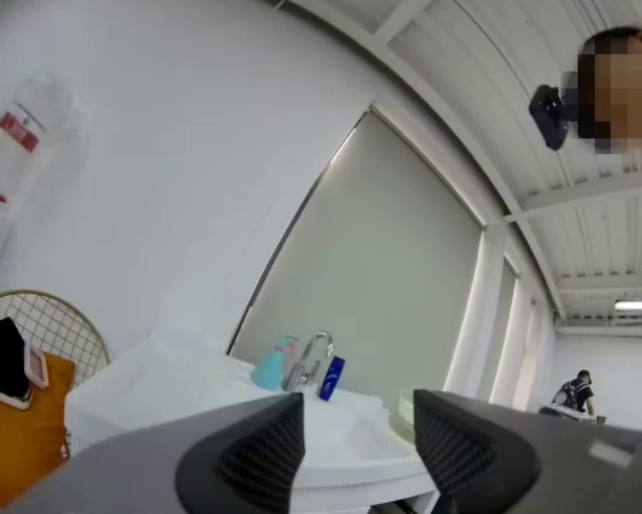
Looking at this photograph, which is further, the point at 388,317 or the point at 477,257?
the point at 477,257

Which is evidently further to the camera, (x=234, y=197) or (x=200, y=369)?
(x=234, y=197)

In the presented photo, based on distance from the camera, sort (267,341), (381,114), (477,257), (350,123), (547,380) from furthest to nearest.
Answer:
(547,380), (477,257), (381,114), (350,123), (267,341)

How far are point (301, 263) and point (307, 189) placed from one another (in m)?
0.34

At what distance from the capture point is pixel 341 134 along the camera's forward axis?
3.522ft

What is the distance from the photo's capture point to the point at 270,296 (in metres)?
0.94

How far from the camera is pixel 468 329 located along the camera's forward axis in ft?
4.74

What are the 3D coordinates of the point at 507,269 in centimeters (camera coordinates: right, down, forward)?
(217.7, 7.2, 197.3)

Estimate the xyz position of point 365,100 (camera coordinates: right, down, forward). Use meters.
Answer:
(0.241, -0.982, 1.202)

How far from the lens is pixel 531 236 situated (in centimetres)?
166.4

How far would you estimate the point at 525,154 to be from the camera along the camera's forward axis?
50.91 inches

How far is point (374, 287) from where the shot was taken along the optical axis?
1.16 m

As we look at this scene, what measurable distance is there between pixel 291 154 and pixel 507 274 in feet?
8.45

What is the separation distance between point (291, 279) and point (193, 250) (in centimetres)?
42.9

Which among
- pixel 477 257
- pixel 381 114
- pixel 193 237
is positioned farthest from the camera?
pixel 477 257

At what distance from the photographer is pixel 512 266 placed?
2.00 m

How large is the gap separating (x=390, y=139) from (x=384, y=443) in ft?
5.70

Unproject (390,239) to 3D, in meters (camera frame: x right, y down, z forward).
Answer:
(0.416, -0.116, 1.266)

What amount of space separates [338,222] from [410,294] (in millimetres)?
640

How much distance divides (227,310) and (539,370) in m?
3.96

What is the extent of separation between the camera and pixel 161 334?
615 mm

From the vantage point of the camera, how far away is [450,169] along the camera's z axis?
1.52m

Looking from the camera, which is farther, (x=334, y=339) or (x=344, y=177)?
(x=344, y=177)
